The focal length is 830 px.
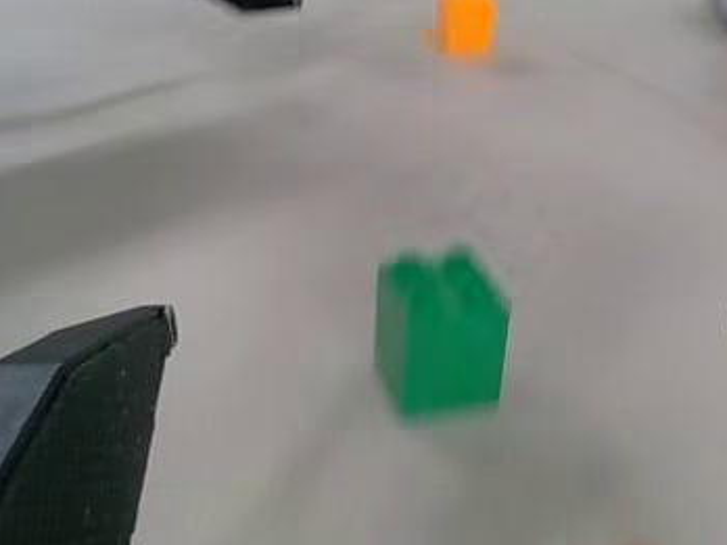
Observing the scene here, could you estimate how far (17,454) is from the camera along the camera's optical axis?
0.217ft

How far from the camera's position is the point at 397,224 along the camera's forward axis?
355 mm

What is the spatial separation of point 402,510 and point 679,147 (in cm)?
30.5

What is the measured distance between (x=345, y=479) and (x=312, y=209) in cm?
15.8

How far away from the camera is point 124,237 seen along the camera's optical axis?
34.3cm

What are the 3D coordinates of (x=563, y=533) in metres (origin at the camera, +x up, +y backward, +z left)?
(-0.068, -0.215, -0.052)

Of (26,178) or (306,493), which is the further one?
(26,178)

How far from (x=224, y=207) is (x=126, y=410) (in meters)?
0.282

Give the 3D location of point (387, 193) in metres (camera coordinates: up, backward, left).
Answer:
(0.037, -0.381, -0.012)

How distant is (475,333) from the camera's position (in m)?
0.237

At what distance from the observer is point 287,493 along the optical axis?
0.745 ft

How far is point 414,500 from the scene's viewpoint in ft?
0.738

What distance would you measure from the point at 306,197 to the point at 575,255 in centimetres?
12.1

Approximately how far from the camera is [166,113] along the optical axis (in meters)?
0.452

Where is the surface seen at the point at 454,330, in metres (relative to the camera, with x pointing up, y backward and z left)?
(-0.016, -0.234, -0.026)

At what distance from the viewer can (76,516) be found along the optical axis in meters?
0.074

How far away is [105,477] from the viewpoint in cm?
8.1

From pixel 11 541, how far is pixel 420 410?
0.630ft
